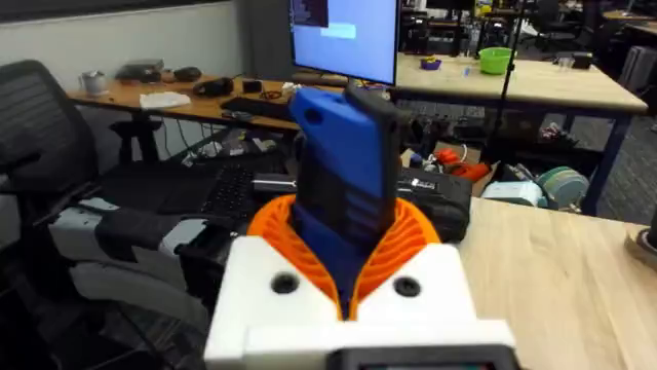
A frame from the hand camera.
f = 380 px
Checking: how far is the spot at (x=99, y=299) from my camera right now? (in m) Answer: The camera is 0.46 meters from the spot at (x=99, y=299).
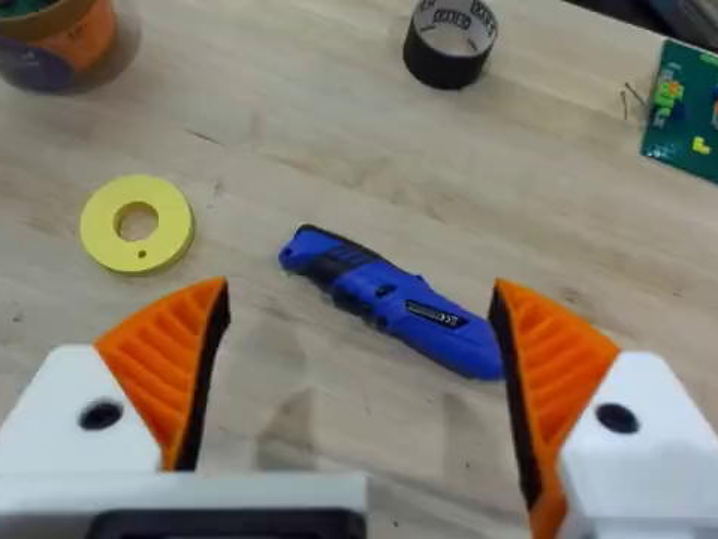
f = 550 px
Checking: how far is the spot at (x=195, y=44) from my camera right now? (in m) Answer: The camera is 0.53 meters from the spot at (x=195, y=44).
